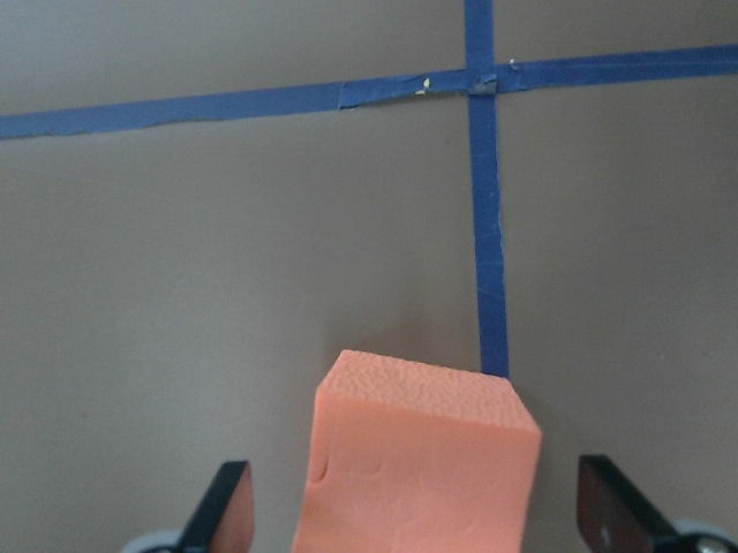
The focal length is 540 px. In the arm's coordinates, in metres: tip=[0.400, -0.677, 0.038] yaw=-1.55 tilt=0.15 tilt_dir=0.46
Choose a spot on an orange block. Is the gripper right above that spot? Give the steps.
Orange block: pixel (423, 449)
Going straight down, the gripper lands at: (411, 471)
Offset right in the image ≈ 0.003 m
Offset up in the image ≈ 0.015 m
Image right, in the arm's axes = (cos(yaw), sin(yaw)) = (cos(-1.55), sin(-1.55)) = (0.021, -1.000)
Image up, in the arm's axes = (-sin(yaw), cos(yaw)) = (1.000, 0.021)
Move = offset right × image right + offset up × image up = 0.003 × (0.021, -1.000) + 0.015 × (1.000, 0.021) = (0.015, -0.003) m
Target = tip + move = (0.400, -0.677) + (0.015, -0.003) = (0.415, -0.680) m
Distance to move = √(0.015² + (-0.003)²) = 0.015 m
Lined up (within 0.02 m)? 0.015 < 0.02, so yes
